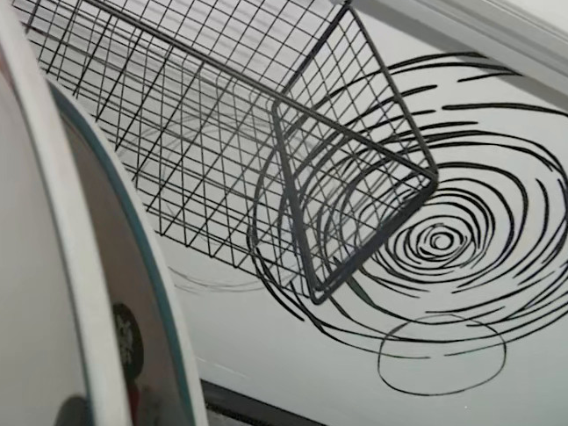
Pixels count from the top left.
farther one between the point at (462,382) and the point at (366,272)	The point at (462,382)
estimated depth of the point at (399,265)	23.5 inches
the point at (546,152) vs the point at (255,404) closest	The point at (546,152)
